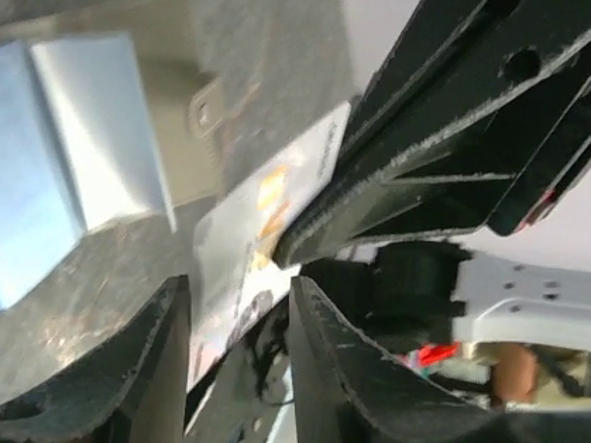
The card located at (x=257, y=227) appears at a camera distance of 16 cm.
As the crow flies, the spot at pixel (x=30, y=371) to the card located at (x=257, y=227) is 18 cm.
Relative to the camera, the spot at pixel (x=271, y=57) sits at a depth of 51 cm.
From where the picture was taken, the spot at pixel (x=560, y=55) is about 16 cm away.
The spot at pixel (x=30, y=371) lies at roughly 28 cm from the camera.
Along the camera's viewing axis, the spot at pixel (x=502, y=322) is 47 cm out.
Measured in 3D, the distance from the spot at pixel (x=440, y=28) to the spot at pixel (x=502, y=322) is 35 cm.
